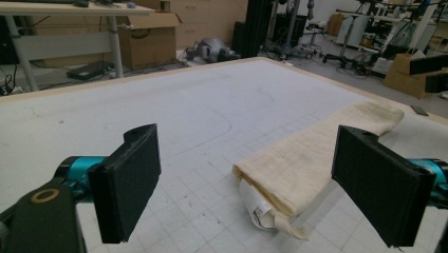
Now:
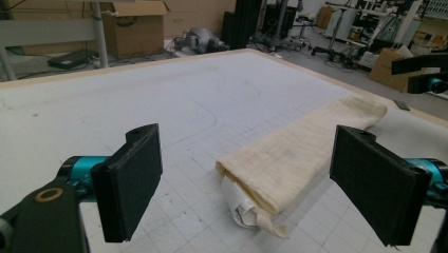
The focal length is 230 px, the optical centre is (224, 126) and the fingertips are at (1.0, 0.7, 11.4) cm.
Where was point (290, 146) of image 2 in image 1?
[305, 150]
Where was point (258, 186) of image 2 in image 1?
[275, 189]
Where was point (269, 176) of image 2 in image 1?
[286, 180]
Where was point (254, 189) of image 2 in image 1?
[271, 192]
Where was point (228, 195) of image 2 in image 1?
[246, 198]
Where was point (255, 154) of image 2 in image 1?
[271, 158]
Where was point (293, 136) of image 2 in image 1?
[308, 141]
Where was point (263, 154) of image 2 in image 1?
[279, 158]
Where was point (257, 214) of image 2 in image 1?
[275, 216]
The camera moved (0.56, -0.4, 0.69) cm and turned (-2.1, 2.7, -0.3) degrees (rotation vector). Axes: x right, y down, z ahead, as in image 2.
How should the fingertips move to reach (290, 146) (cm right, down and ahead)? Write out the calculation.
Same point in image 1: (305, 150)
Lens distortion: small
Corrected for the turn = (305, 150) rotated by (2.1, -2.7, 0.3) degrees = (293, 142)
Parallax in y = 142 - 146 = -4 px, too small to triangulate
Estimated depth ≈ 26.2 cm
Right of the camera = (x - centre x) · depth / focal length = (290 - 224) · 26.2 / 230 = 7.5 cm
Down from the camera = (y - centre y) · depth / focal length = (146 - 126) · 26.2 / 230 = 2.3 cm
Offset = (right, down, depth) - fingertips = (7.5, 2.3, 26.2) - (1.0, 0.7, 11.4) = (6.5, 1.6, 14.8) cm
Between the fingers? no
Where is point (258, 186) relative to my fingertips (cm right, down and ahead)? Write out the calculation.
Same point in image 1: (275, 189)
Lens distortion: small
Corrected for the turn = (275, 189) rotated by (2.1, -2.7, 0.3) degrees = (263, 180)
Parallax in y = 180 - 186 = -6 px, too small to triangulate
Estimated depth ≈ 20.0 cm
Right of the camera = (x - centre x) · depth / focal length = (258 - 224) · 20.0 / 230 = 3.0 cm
Down from the camera = (y - centre y) · depth / focal length = (186 - 126) · 20.0 / 230 = 5.2 cm
Offset = (right, down, depth) - fingertips = (3.0, 5.2, 20.0) - (1.0, 0.7, 11.4) = (2.0, 4.5, 8.6) cm
Between the fingers? no
